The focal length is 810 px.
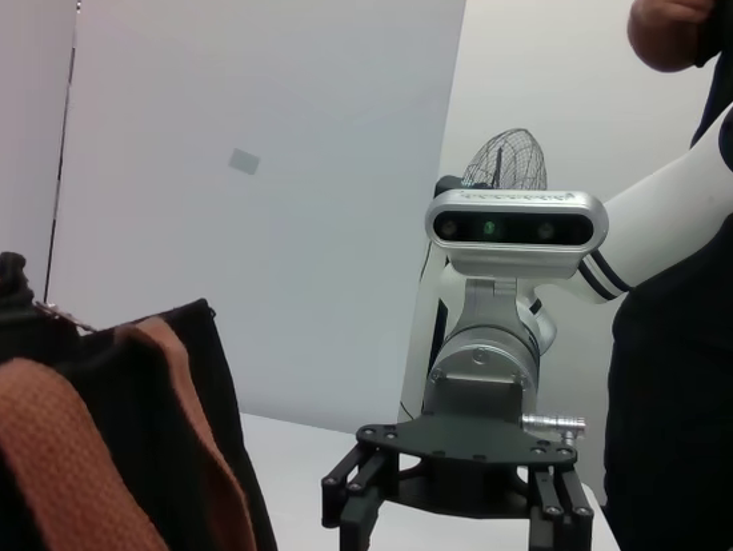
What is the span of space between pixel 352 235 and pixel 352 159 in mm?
78

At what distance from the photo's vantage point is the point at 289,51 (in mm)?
818

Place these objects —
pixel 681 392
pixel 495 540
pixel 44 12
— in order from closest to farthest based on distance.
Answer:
pixel 495 540 → pixel 44 12 → pixel 681 392

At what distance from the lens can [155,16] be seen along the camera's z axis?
0.828 meters

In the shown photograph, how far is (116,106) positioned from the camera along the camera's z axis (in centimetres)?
84.4

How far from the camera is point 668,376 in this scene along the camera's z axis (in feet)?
3.015

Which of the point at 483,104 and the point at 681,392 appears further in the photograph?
the point at 483,104

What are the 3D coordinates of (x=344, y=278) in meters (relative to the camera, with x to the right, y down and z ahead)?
(-0.023, 0.003, 0.845)

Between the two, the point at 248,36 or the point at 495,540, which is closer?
the point at 495,540

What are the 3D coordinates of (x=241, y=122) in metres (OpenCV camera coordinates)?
(-0.128, -0.157, 0.832)

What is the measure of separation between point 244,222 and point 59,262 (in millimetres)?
208

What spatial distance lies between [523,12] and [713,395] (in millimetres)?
1455

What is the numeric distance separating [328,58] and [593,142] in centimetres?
145.6

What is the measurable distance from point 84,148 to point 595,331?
1506mm

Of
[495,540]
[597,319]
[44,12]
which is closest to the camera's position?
[495,540]

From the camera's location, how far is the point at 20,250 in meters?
0.822

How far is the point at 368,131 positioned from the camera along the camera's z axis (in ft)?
2.692

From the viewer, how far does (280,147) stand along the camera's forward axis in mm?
832

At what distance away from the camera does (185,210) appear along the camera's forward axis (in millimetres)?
851

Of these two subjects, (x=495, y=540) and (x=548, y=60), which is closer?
(x=495, y=540)

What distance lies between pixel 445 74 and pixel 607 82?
143.4 cm

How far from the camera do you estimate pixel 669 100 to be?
2093 mm

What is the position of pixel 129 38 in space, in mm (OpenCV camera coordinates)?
(-242, -243, 834)
